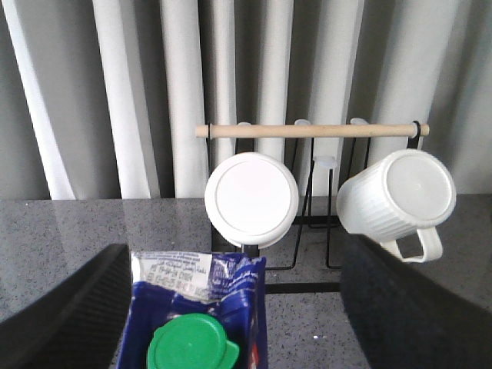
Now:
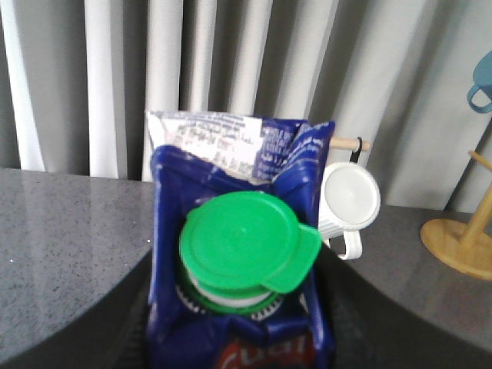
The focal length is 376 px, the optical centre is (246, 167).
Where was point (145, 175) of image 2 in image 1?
[179, 192]
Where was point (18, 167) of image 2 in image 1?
[48, 198]
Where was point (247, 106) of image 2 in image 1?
[280, 104]
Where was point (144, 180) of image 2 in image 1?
[178, 196]
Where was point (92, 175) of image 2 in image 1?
[124, 197]
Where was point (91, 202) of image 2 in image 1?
[125, 226]
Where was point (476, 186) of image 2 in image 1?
out of view
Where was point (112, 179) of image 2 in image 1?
[145, 199]
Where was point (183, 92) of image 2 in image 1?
[208, 99]
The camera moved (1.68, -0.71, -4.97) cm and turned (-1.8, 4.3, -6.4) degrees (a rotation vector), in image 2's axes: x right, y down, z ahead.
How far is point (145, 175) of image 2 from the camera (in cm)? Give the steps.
Same point in image 1: (179, 192)
Lens distortion: small
Corrected for the turn = (179, 192) rotated by (1.8, -4.3, 6.4) degrees = (148, 171)
Parallax in y = 171 - 175 = -4 px, too small to triangulate
Depth by eye ≈ 63.3 cm
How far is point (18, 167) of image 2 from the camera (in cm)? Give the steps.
Same point in image 1: (48, 198)
Lens distortion: small
Corrected for the turn = (48, 198) rotated by (1.8, -4.3, 6.4) degrees = (9, 162)
Parallax in x = 9 - 18 = -9 px, too small to triangulate
Depth by eye ≈ 62.6 cm
